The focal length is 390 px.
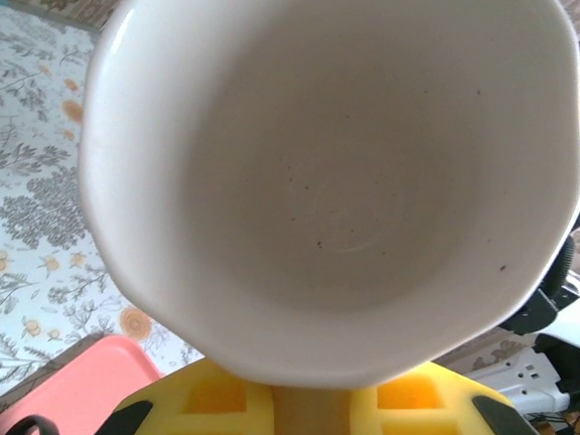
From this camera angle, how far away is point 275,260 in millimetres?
110

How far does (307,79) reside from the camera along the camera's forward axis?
106 mm

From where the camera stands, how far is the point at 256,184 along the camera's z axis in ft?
0.38

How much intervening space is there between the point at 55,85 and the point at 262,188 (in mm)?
548

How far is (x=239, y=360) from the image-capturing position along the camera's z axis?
0.06 m

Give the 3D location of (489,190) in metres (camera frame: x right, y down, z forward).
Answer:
(0.043, -0.006, 0.082)

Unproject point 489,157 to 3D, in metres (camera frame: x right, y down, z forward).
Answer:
(0.043, -0.013, 0.082)

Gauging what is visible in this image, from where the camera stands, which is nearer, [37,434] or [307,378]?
[307,378]

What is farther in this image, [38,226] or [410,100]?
[38,226]

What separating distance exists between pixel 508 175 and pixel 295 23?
0.06 meters

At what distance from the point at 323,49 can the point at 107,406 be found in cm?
37.0

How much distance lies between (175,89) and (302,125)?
0.04m

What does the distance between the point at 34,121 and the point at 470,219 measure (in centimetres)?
52.4

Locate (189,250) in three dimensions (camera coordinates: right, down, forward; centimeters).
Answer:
(-2.2, 0.7, 8.6)

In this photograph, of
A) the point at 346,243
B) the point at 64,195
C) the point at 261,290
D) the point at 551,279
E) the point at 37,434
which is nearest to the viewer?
the point at 261,290

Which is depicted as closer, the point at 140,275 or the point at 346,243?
the point at 140,275

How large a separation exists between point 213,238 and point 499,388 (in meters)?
0.49

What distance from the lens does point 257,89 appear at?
10.4cm

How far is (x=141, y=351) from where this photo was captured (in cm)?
40.1

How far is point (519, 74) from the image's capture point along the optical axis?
0.226ft

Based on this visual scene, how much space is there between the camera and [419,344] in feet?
0.20

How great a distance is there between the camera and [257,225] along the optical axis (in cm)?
11.4

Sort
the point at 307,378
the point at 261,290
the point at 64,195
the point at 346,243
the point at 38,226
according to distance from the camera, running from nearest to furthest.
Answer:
the point at 307,378, the point at 261,290, the point at 346,243, the point at 38,226, the point at 64,195
